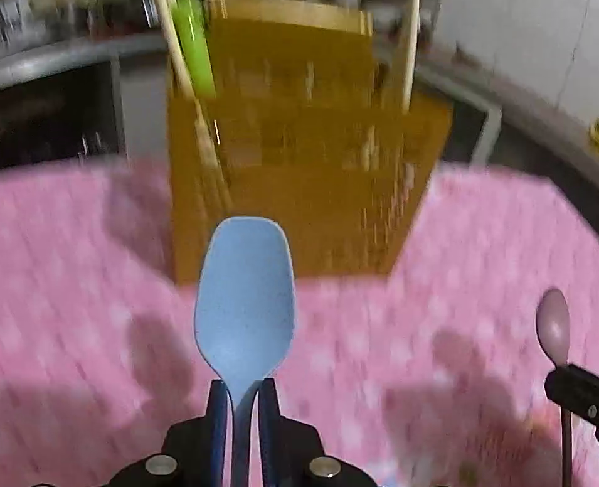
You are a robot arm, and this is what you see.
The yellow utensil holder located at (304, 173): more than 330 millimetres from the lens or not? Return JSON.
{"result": false}
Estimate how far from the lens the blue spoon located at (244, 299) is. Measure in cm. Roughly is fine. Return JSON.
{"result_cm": 12}
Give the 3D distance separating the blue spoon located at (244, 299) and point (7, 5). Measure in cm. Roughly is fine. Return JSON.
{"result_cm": 135}
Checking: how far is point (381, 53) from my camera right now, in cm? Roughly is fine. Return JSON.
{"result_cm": 126}
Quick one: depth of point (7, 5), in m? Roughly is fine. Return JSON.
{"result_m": 0.79}
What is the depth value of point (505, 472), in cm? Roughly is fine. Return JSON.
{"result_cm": 17}
